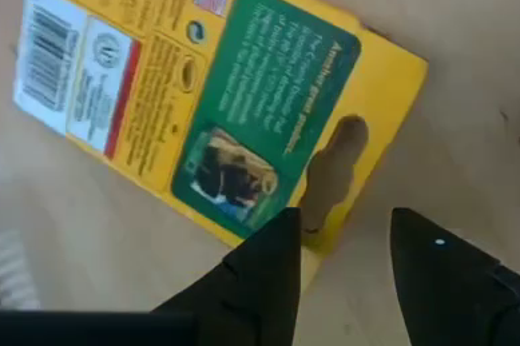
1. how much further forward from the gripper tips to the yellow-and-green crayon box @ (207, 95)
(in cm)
1.9 cm
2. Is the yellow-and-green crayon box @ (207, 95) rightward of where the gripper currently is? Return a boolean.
False
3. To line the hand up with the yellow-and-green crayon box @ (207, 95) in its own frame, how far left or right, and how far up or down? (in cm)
Left: 3.6 cm, up: 3.0 cm
